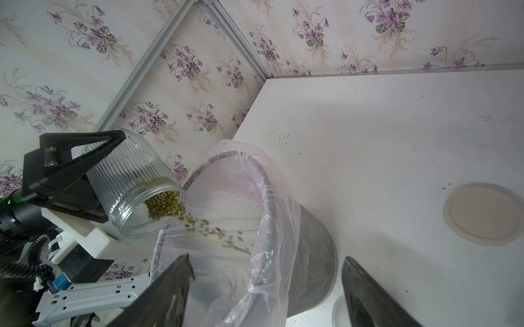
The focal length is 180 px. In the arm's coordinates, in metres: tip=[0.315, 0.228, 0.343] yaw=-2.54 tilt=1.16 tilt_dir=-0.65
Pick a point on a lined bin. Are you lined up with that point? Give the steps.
Lined bin: at (312, 255)
Spot straight below the gripper: (376, 287)
Offset right in the picture: about -0.066 m
Offset up in the picture: about 0.039 m
Picture right, in the arm's axes = (cos(yaw), sin(yaw)) = (cos(-2.54), sin(-2.54)) = (-0.824, -0.566)
Picture up, in the arm's axes = (-sin(yaw), cos(yaw)) = (0.566, -0.824)
Move = offset right * picture right + offset up * picture up = -0.066 * (-0.824, -0.566) + 0.039 * (0.566, -0.824) = (0.076, 0.005) m
Target = tip + move = (0.315, 0.228) + (0.076, 0.005) = (0.391, 0.233) m
Distance to move = sqrt(0.076^2 + 0.005^2) = 0.076 m
Lined up (within 0.02 m)? 0.076 >= 0.02, so no
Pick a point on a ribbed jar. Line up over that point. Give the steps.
Ribbed jar: at (130, 181)
Spot straight below the gripper: (376, 287)
Offset right in the picture: about -0.175 m
Offset up in the picture: about 0.088 m
Picture right, in the arm's axes = (cos(yaw), sin(yaw)) = (cos(-2.54), sin(-2.54)) = (-0.824, -0.566)
Picture up, in the arm's axes = (-sin(yaw), cos(yaw)) = (0.566, -0.824)
Move = offset right * picture right + offset up * picture up = -0.175 * (-0.824, -0.566) + 0.088 * (0.566, -0.824) = (0.194, 0.027) m
Target = tip + move = (0.315, 0.228) + (0.194, 0.027) = (0.509, 0.255) m
Distance to move = sqrt(0.194^2 + 0.027^2) = 0.196 m
Lined up before the move (within 0.02 m)? 0.196 >= 0.02, so no
